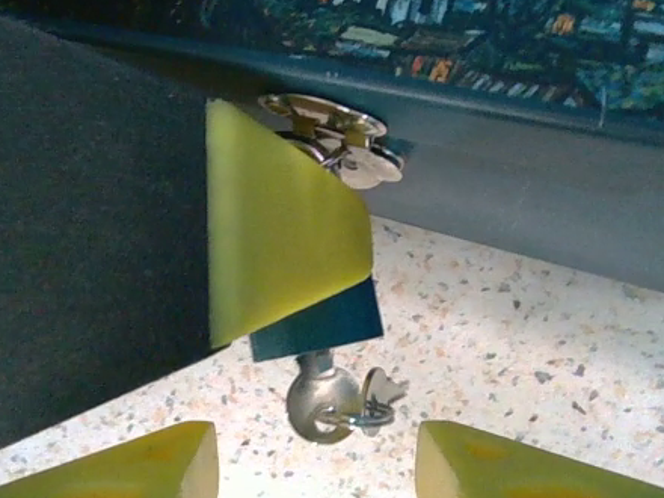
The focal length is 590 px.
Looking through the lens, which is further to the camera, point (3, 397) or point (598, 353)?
point (598, 353)

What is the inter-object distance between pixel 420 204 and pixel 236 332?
0.253ft

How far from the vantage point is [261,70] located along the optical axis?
101 mm

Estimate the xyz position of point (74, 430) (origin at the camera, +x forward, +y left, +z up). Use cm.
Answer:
(21.1, 9.3, -6.6)

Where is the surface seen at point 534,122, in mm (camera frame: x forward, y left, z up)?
(89, -30, 19)

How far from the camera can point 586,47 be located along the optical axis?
0.09m

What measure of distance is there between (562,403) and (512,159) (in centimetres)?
9.3

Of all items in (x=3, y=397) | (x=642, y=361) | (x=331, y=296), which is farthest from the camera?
(x=642, y=361)

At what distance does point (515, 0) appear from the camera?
9.1 centimetres

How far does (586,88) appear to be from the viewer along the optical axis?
0.09 m

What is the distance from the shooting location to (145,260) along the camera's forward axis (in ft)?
0.26

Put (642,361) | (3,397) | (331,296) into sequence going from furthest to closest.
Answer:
(642,361) > (331,296) > (3,397)

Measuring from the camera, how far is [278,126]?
118mm

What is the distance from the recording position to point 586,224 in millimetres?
124

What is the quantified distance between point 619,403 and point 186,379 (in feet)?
0.43

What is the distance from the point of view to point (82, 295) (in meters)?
0.07

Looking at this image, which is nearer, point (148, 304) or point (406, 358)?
point (148, 304)

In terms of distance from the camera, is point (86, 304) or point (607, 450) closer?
point (86, 304)

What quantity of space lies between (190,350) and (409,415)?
0.372ft

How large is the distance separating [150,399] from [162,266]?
0.14 metres

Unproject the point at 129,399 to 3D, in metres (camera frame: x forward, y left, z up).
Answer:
(0.206, 0.072, -0.053)

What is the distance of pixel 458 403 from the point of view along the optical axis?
17.5 centimetres

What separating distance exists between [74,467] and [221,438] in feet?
0.41
